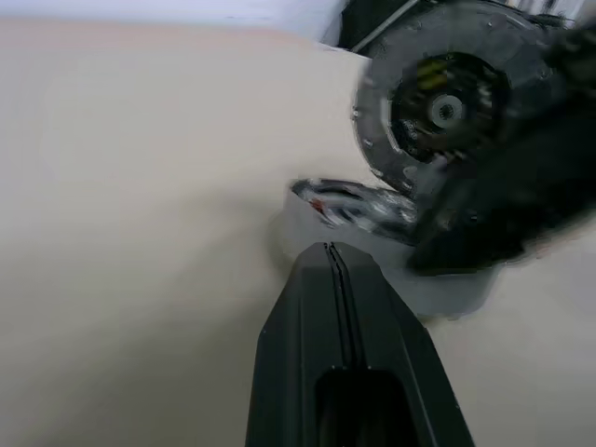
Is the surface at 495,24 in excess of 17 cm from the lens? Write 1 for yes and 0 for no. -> 0
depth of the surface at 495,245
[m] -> about 0.114 m
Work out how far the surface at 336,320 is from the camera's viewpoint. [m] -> about 0.064 m
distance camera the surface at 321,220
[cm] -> about 14.1 cm
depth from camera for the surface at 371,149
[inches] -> about 6.1 in
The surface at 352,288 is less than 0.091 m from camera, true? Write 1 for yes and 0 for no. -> 1
